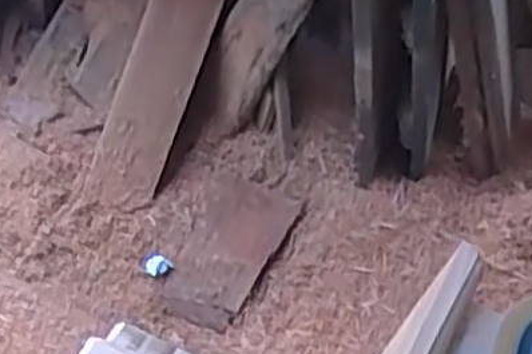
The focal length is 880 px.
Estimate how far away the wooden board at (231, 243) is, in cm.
140.3
